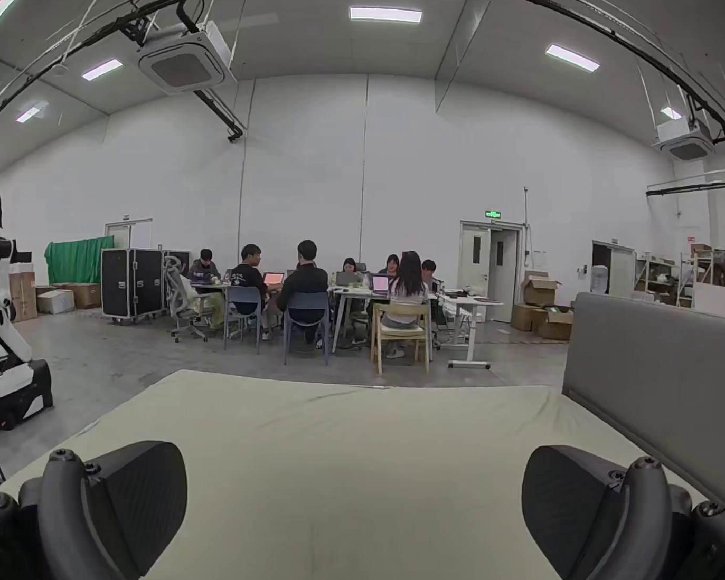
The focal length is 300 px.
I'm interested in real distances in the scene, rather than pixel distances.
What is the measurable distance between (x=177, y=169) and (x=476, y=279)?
7.339m

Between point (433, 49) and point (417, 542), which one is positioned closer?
point (417, 542)

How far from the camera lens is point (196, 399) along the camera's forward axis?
109.5cm

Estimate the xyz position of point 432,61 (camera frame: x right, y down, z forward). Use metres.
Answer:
(1.499, -4.873, 5.102)

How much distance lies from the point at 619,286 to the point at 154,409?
381.06 inches

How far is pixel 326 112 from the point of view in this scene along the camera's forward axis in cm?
583.0

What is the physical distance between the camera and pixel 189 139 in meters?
5.817

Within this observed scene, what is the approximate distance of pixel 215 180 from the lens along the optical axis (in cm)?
592.1

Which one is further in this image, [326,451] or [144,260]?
[144,260]

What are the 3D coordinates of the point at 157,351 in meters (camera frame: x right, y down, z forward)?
(-2.528, 0.732, 3.088)

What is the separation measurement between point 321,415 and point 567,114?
8849 mm

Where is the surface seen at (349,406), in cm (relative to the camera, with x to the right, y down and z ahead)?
(-5.1, 48.0, 117.5)

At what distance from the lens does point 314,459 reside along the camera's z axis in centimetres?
79.4

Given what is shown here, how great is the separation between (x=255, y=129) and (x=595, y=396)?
7.158 meters

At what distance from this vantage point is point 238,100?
18.892 feet

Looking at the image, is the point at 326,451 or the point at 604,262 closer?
the point at 326,451

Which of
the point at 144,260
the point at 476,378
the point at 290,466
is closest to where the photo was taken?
the point at 290,466

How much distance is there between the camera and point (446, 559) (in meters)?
0.435

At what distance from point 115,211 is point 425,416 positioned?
8611mm

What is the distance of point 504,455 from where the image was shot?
804mm

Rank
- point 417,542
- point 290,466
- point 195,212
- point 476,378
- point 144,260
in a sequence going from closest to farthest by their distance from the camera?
point 417,542, point 290,466, point 476,378, point 144,260, point 195,212

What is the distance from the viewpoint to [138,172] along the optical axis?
19.176ft

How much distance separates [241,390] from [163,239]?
6517mm
